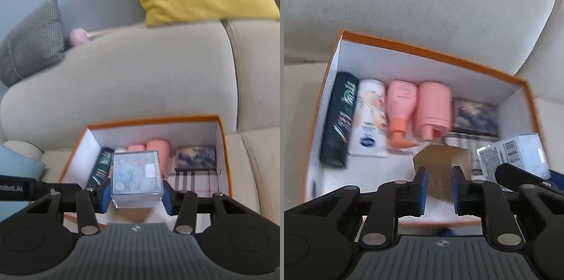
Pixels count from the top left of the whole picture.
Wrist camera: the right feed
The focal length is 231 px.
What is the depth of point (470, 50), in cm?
39.7
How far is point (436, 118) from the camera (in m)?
0.315
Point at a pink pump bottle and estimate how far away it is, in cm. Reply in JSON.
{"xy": [400, 110], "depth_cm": 31.4}
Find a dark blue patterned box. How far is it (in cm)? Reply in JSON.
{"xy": [475, 117], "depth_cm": 37.6}
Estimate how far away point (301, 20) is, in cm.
27.1
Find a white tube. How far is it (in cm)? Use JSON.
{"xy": [368, 123], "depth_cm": 30.3}
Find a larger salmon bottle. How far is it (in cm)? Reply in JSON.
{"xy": [434, 109], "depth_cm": 31.9}
